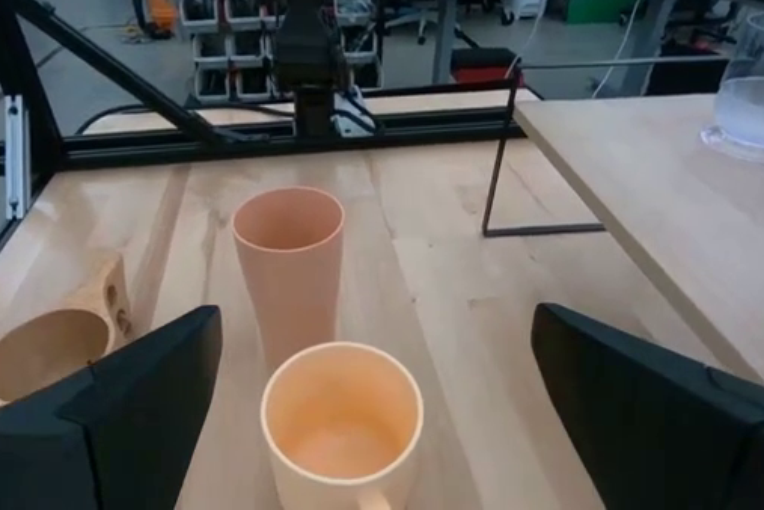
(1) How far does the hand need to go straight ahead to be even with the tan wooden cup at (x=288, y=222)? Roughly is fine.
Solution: Roughly 25cm
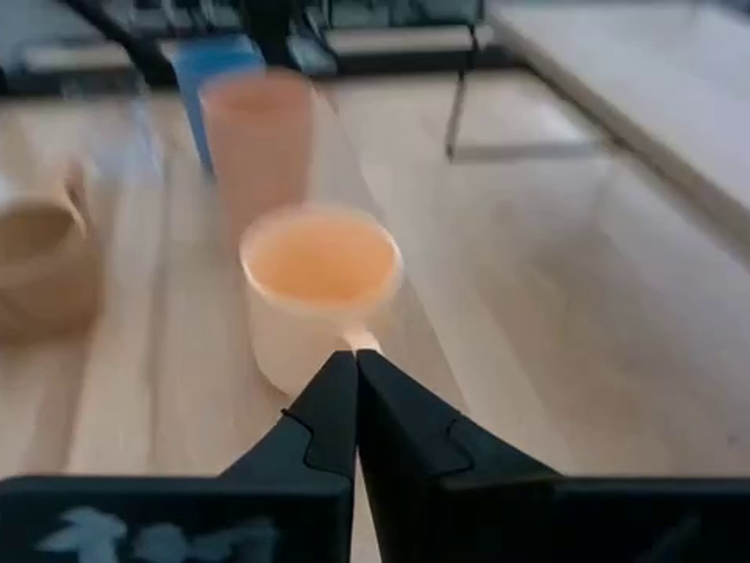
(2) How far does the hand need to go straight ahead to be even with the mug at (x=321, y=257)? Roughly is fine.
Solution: Roughly 20cm
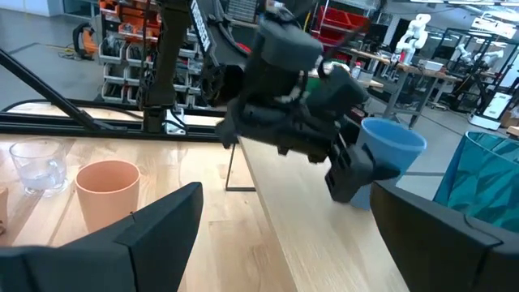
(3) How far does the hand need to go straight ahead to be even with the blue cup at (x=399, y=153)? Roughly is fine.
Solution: Roughly 17cm
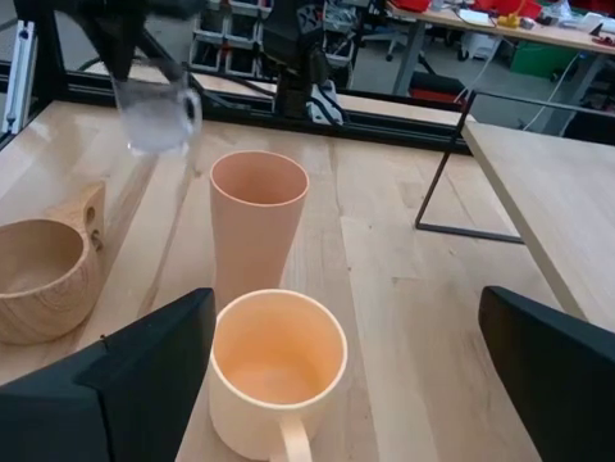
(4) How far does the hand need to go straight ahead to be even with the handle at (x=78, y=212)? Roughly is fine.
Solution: Roughly 24cm
